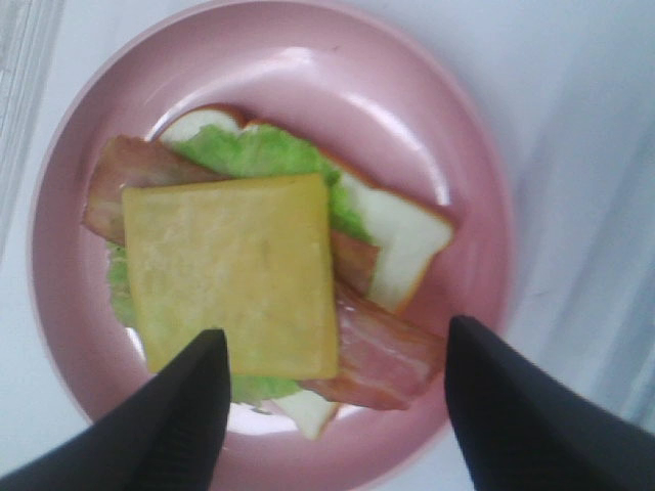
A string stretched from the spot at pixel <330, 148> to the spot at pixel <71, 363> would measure 152mm.
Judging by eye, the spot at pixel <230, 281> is 203mm from the camera.
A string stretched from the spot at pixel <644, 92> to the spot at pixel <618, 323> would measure 95mm.
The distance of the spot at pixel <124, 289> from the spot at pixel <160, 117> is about 79mm.
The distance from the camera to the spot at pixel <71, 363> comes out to 233mm.
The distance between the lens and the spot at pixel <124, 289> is 225mm.
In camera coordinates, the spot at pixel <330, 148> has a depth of 224mm.
